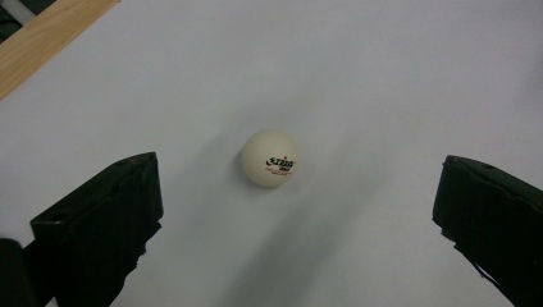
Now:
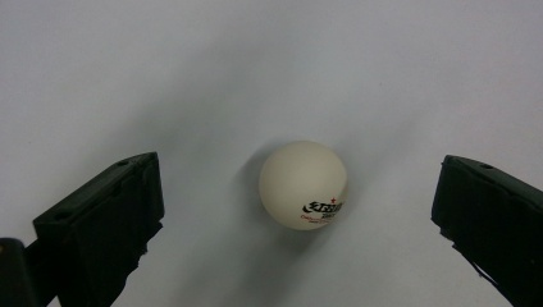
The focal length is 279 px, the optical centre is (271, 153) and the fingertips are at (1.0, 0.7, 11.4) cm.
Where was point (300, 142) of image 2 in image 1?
[267, 131]
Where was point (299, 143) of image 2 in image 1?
[267, 130]
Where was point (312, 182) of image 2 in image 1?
[272, 148]
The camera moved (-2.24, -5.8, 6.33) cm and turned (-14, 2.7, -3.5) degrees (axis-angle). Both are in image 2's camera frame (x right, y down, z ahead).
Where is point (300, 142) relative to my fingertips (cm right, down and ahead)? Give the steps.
Same point in image 1: (267, 131)
Lens distortion: small
Corrected for the turn = (267, 131) rotated by (14, -2.7, 3.5) degrees = (257, 59)
Parallax in y = 59 - 142 = -83 px
Pixels from centre = 59 - 153 = -94 px
Depth = (focal length * move down - pixels from centre * move ahead) / parallax = (279 * (-5.8) - (-94) * 6.33) / (-83) = (-1618.2 - (-595.02)) / (-83) = -1023.18 / (-83) = 12.3 cm
Right of the camera = (x - centre x) * depth / focal length = (300 - 271) * 12.3 / 279 = 1.3 cm
Down from the camera = (y - centre y) * depth / focal length = (142 - 153) * 12.3 / 279 = -0.5 cm
From the fingertips = (right, down, depth) - fingertips = (1.3, -0.5, 12.3) - (1.0, 0.7, 11.4) = (0.3, -1.2, 0.9) cm
Would the fingertips close on that exact spot? maybe
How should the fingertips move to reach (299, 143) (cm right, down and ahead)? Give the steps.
Same point in image 1: (267, 130)
Lens distortion: small
Corrected for the turn = (267, 130) rotated by (14, -2.7, 3.5) degrees = (257, 58)
Parallax in y = 58 - 143 = -85 px
Pixels from centre = 58 - 153 = -95 px
Depth = (focal length * move down - pixels from centre * move ahead) / parallax = (279 * (-5.8) - (-95) * 6.33) / (-85) = (-1618.2 - (-601.35)) / (-85) = -1016.85 / (-85) = 12.0 cm
Right of the camera = (x - centre x) * depth / focal length = (299 - 271) * 12.0 / 279 = 1.2 cm
Down from the camera = (y - centre y) * depth / focal length = (143 - 153) * 12.0 / 279 = -0.4 cm
From the fingertips = (right, down, depth) - fingertips = (1.2, -0.4, 12.0) - (1.0, 0.7, 11.4) = (0.2, -1.1, 0.6) cm
Would the fingertips close on that exact spot? maybe
